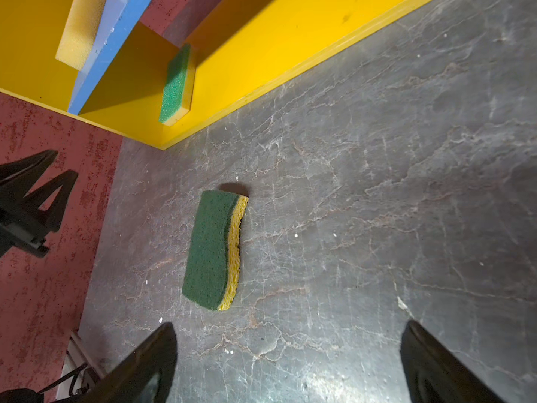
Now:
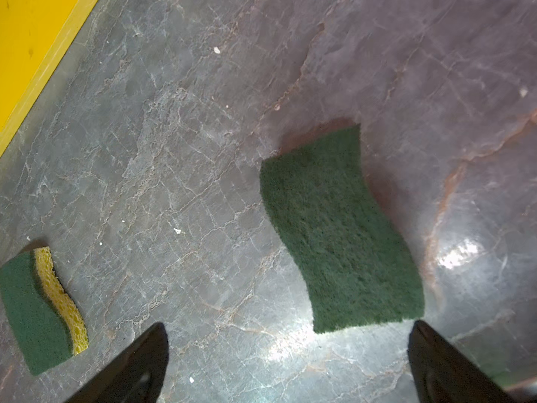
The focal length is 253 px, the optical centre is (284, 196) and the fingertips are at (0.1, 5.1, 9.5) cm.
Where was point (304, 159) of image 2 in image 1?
out of view
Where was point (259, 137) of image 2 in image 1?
out of view
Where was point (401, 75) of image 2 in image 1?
out of view
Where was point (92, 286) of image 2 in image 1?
[263, 263]
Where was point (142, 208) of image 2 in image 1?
[368, 240]
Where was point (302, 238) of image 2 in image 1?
out of view
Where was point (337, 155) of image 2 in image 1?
out of view
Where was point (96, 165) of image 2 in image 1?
[340, 159]
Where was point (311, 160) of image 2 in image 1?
out of view
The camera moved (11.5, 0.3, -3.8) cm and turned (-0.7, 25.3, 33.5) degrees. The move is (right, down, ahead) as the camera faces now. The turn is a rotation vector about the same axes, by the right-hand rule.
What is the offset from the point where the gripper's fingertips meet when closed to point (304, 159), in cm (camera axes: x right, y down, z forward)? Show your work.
Same point in image 1: out of view, so can't triangulate
Estimated depth ≈ 15.6 cm
Right of the camera ≈ 1.2 cm
Down from the camera ≈ -2.1 cm
From the fingertips = (right, down, depth) - fingertips = (1.2, -2.1, 15.6) - (0.1, 5.1, 9.5) = (1.1, -7.2, 6.1) cm
Between the fingers? no
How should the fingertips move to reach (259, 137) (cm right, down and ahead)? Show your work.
Same point in image 1: out of view, so can't triangulate
Estimated depth ≈ 18.7 cm
Right of the camera ≈ -1.9 cm
Down from the camera ≈ -4.1 cm
From the fingertips = (right, down, depth) - fingertips = (-1.9, -4.1, 18.7) - (0.1, 5.1, 9.5) = (-2.0, -9.2, 9.2) cm
Between the fingers? no
